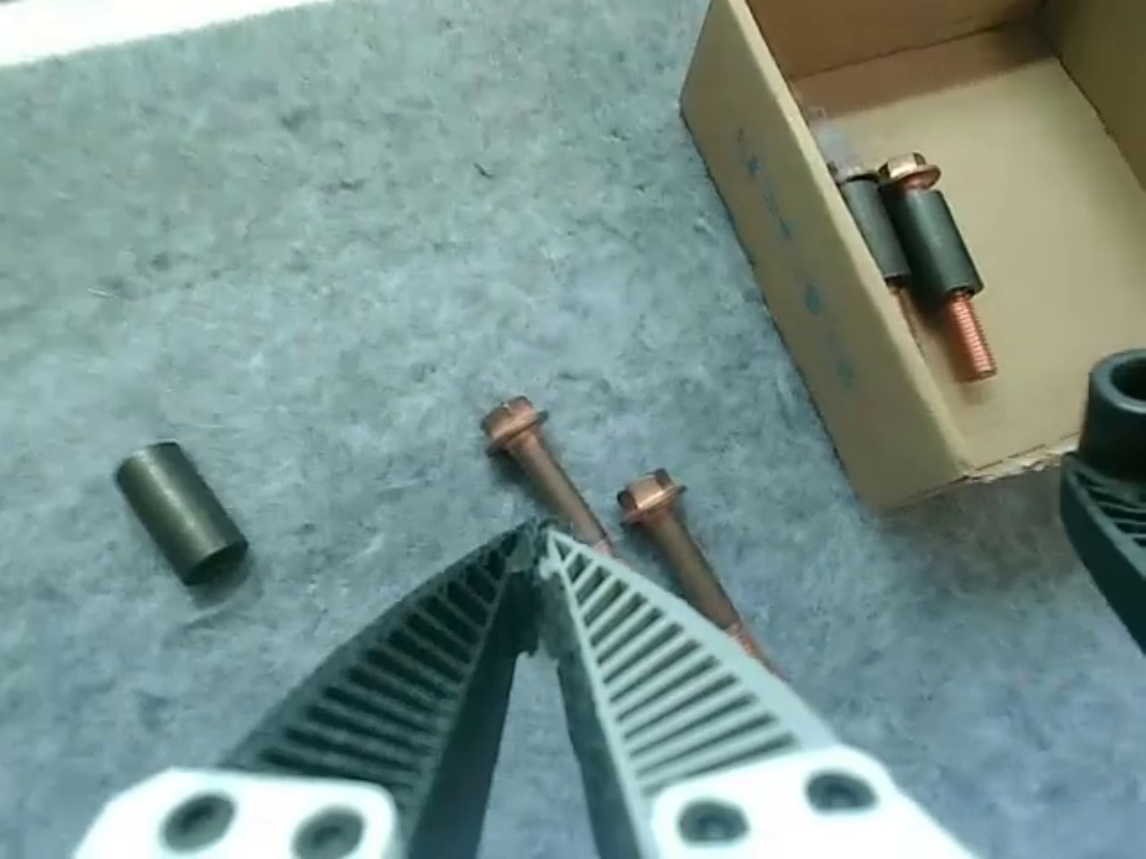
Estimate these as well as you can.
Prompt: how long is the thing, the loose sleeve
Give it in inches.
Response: 1.5 inches.

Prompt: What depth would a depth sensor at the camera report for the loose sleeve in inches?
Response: 7.9 inches.

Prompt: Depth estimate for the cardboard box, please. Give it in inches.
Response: 9.0 inches.

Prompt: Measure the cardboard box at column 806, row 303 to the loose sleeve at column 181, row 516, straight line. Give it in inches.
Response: 6.9 inches.

